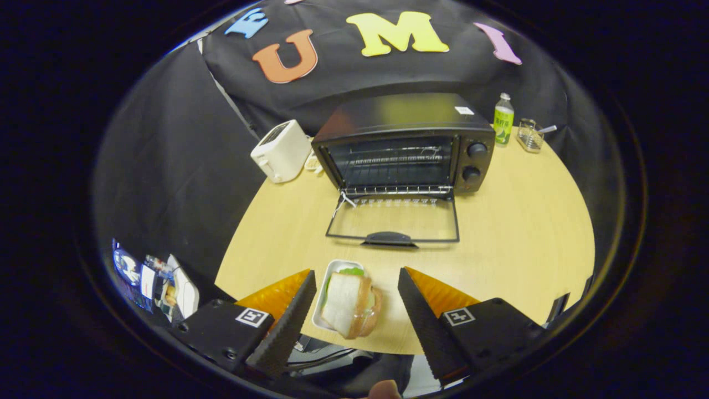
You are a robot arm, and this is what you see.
lens-to-white toaster at (281, 151) distance:
479 millimeters
estimated depth of the white-bread sandwich at (349, 305):
202 millimeters
dist the small white tray at (317, 317) to the white-bread sandwich at (349, 305):
94 millimeters
the small white tray at (317, 317)/the point at (446, 100) closer to camera:
The small white tray at (317, 317)
the point at (260, 92) distance from viewpoint:
574 millimeters
